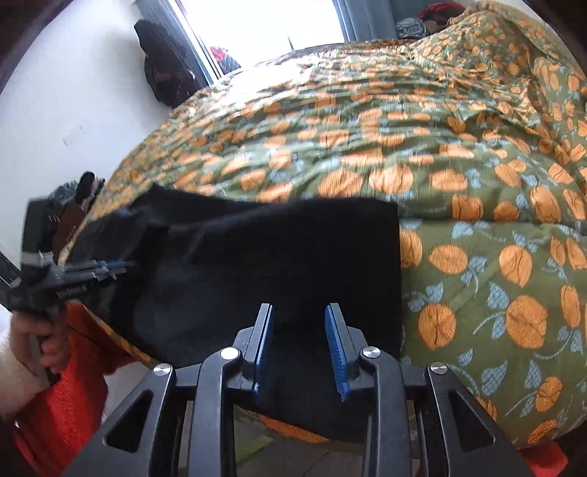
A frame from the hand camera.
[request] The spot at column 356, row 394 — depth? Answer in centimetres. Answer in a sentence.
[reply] Its depth is about 6.4 cm.
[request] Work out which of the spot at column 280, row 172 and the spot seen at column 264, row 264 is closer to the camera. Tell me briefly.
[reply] The spot seen at column 264, row 264, it seems.
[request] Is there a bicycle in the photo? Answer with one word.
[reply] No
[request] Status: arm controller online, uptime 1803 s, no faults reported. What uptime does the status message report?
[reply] 1803 s
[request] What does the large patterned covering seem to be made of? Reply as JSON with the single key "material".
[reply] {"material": "fabric"}
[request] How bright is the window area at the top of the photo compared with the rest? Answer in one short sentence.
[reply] The window area is much brighter than the rest and looks washed out.
